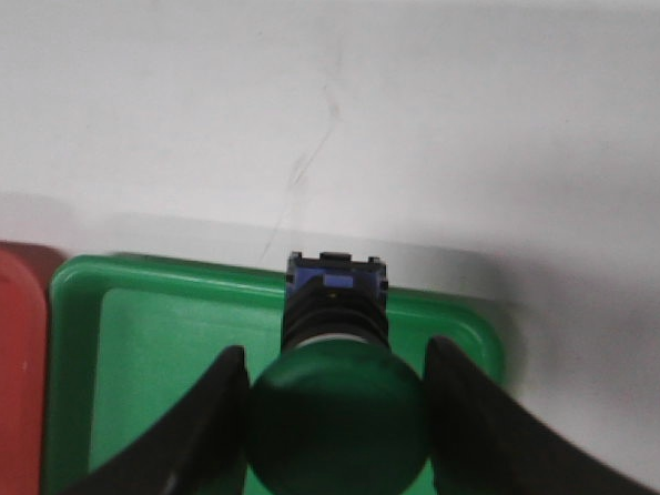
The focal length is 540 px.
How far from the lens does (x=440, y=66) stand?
11.46 inches

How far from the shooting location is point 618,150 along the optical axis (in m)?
0.278

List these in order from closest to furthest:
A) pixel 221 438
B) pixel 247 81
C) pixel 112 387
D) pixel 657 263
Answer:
pixel 221 438, pixel 657 263, pixel 247 81, pixel 112 387

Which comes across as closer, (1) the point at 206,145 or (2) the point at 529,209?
(2) the point at 529,209

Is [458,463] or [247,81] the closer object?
[458,463]

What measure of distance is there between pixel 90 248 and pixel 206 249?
74 millimetres

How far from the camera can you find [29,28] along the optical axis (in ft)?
1.099

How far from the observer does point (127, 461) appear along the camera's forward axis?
7.4 cm

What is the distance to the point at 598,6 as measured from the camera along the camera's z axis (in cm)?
27.6

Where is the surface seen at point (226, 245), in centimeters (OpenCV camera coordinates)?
(-6.0, -0.1, 31.6)

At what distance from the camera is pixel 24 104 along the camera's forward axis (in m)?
0.338

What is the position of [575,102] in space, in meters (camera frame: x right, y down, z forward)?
(0.126, -0.074, 0.280)

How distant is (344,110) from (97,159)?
153 mm

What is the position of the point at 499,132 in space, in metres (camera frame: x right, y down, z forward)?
(0.089, -0.061, 0.287)

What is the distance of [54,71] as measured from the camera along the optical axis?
1.095ft

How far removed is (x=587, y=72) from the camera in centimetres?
27.8

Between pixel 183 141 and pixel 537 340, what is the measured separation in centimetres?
22.5

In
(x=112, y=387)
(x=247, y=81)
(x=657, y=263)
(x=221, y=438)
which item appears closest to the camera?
(x=221, y=438)

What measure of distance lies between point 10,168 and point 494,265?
295 millimetres

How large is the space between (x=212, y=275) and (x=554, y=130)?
7.65 inches

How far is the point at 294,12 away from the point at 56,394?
255mm

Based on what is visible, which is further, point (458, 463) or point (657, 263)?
point (657, 263)

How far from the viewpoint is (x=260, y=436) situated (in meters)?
0.105
